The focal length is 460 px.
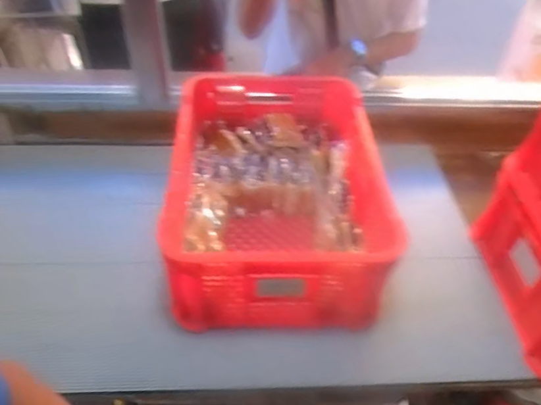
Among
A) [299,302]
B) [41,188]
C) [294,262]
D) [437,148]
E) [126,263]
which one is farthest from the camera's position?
[437,148]

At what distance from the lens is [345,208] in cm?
85.2

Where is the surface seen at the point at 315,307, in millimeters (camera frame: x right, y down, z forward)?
(74, 172, 759)

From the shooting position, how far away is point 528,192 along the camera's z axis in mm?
758

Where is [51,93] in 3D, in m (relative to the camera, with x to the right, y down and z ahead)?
(-0.485, -0.243, 1.027)

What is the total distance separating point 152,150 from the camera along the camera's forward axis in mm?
1082

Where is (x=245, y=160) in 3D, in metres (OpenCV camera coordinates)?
(-0.051, -0.086, 0.936)

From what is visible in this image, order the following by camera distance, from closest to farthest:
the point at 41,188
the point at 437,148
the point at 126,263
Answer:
1. the point at 126,263
2. the point at 41,188
3. the point at 437,148

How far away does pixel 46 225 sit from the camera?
919mm

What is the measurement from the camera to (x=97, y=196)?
3.204 ft

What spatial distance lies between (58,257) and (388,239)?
0.592 meters

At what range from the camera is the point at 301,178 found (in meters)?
0.928

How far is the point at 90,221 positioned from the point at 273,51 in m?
0.722

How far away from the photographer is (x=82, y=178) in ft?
3.367

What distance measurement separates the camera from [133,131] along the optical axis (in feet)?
3.522

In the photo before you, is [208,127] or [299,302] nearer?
[299,302]

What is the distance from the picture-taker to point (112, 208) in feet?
3.105

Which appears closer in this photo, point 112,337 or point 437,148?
point 112,337

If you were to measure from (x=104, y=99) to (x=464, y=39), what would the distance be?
3.006 feet

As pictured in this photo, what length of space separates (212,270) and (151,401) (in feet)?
1.667

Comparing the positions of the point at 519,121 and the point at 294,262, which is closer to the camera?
the point at 294,262

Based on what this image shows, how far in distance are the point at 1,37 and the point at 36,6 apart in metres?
0.385

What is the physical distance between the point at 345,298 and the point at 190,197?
33.9 centimetres
